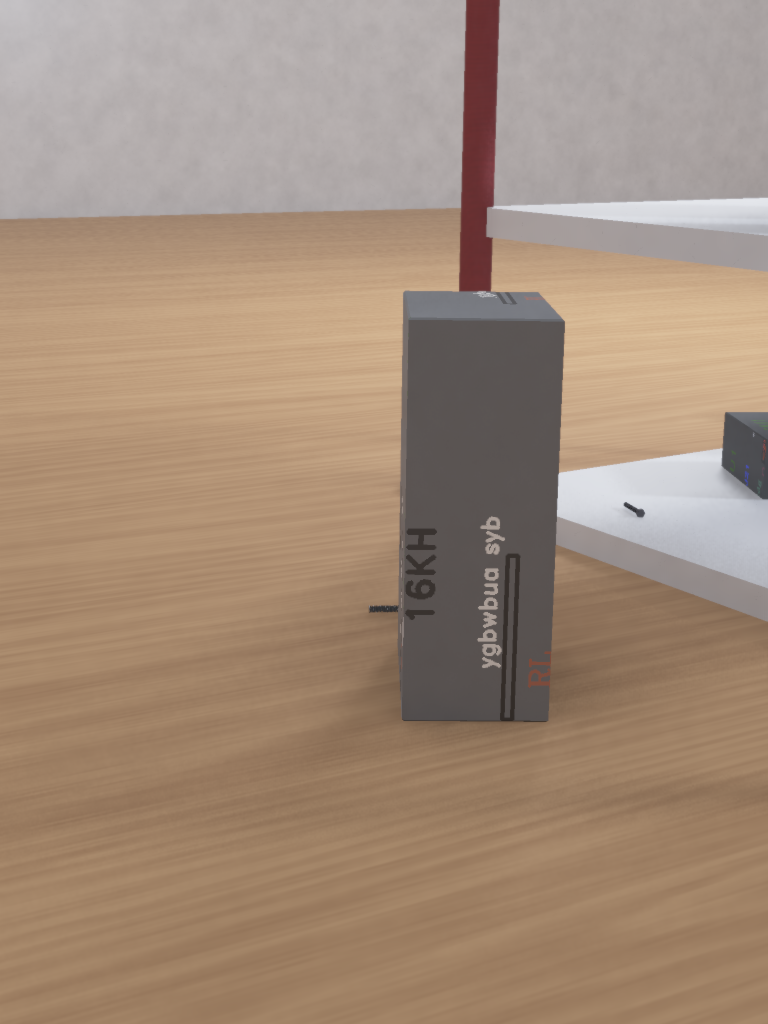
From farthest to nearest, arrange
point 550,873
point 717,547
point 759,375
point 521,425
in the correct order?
point 759,375
point 717,547
point 521,425
point 550,873

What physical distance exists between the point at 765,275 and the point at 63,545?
174.5cm

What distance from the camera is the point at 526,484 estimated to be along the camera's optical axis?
0.62 m

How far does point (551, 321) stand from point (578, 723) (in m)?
0.17

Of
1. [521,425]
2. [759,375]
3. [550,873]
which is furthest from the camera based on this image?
[759,375]

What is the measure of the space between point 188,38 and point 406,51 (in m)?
0.56

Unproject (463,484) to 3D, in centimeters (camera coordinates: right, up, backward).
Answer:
(3.2, 1.1, -62.1)

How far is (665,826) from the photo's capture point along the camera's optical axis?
1.822 ft

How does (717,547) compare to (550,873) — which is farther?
(717,547)

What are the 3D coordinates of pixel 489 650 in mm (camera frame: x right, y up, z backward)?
(43, -57, -639)

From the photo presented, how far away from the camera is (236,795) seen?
0.58 metres

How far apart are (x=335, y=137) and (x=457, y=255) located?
115.3cm

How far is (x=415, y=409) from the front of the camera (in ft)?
2.01

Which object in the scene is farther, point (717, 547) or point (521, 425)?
point (717, 547)

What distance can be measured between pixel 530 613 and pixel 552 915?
0.546 ft

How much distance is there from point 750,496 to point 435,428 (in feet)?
1.32

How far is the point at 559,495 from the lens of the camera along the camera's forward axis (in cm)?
95.6

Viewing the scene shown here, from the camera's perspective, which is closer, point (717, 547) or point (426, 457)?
point (426, 457)

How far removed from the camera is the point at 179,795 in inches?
22.64

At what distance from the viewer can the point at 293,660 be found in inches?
28.20

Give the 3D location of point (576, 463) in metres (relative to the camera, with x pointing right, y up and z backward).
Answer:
(0.139, 0.035, -1.120)

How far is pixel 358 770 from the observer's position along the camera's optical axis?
0.60m

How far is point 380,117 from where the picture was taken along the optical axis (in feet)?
12.30
